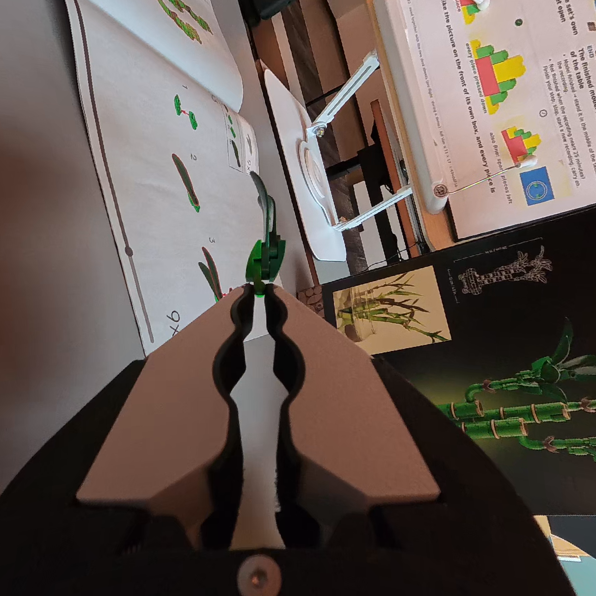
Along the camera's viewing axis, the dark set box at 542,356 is 26.0 cm out.
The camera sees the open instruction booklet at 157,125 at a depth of 21.6 cm.
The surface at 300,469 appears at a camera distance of 6.8 cm.
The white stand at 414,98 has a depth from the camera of 35.9 cm.
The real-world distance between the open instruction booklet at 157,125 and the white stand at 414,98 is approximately 24.6 cm.
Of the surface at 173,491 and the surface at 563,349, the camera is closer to the surface at 173,491.
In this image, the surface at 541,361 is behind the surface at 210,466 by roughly 19.3 cm.
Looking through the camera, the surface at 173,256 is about 20.3 cm away.
